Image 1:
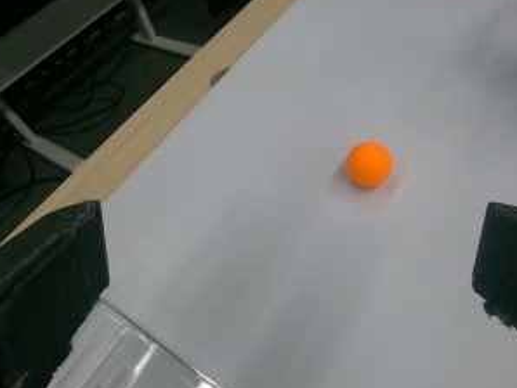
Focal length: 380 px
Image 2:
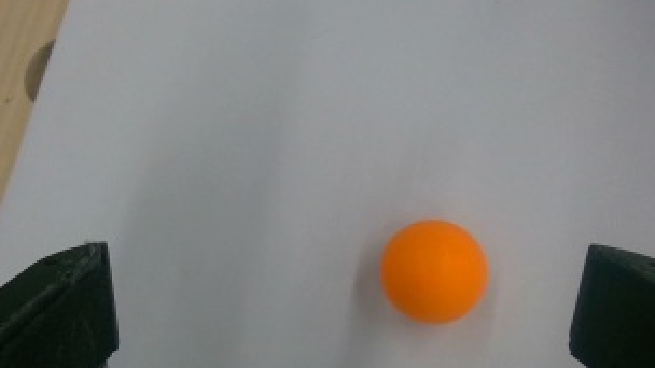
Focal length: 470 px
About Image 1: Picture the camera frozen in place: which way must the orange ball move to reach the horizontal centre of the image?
left

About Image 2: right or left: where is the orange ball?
right

